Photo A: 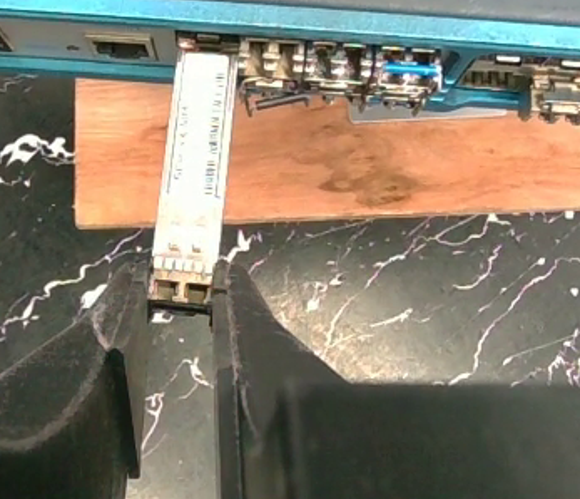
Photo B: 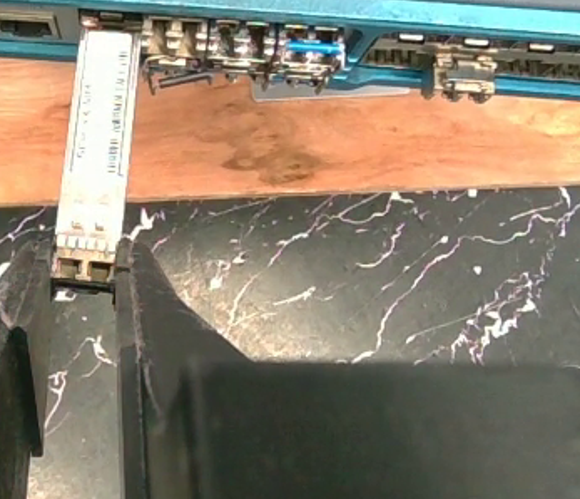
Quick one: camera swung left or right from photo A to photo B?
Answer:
right
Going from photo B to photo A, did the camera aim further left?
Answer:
yes
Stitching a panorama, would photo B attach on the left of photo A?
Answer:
no
